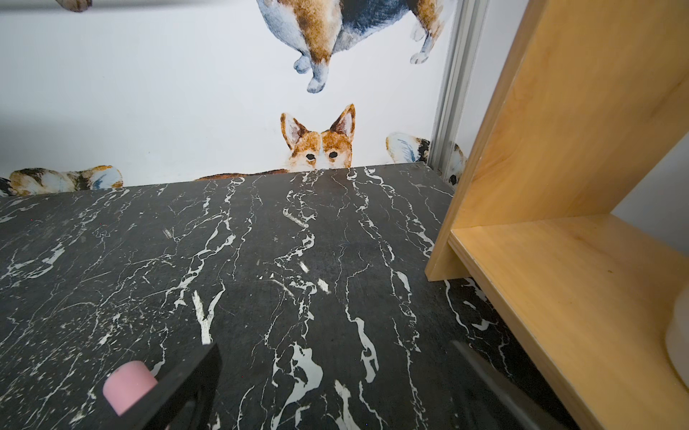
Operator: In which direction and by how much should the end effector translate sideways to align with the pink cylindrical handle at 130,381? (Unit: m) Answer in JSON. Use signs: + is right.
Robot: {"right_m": -0.148}
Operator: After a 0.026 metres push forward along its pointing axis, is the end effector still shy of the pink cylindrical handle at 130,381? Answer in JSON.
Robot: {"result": true}
